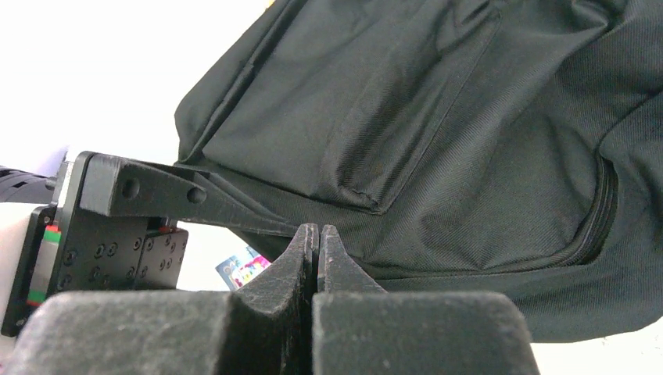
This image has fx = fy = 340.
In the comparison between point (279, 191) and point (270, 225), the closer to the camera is point (270, 225).
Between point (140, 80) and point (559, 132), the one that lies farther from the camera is point (140, 80).
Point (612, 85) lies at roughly 236 millimetres from the camera.
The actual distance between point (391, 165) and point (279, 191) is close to 95 millimetres.
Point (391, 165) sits 257 millimetres from the camera.
